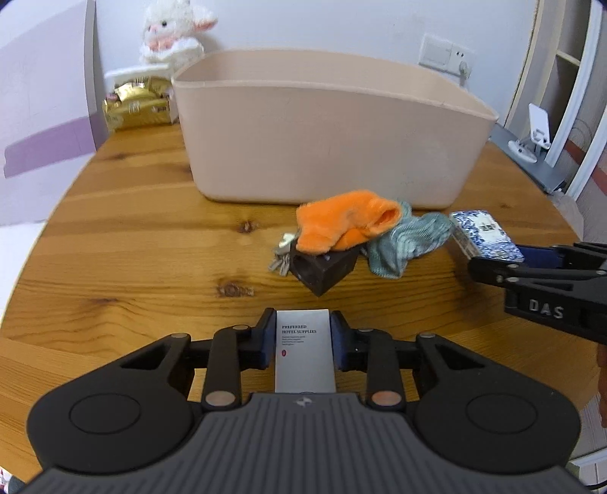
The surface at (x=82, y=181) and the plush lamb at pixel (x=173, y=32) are 32.4 cm apart.
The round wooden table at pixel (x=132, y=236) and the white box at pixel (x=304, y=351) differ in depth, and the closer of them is the white box.
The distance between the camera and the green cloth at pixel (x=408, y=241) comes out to 18.5 cm.
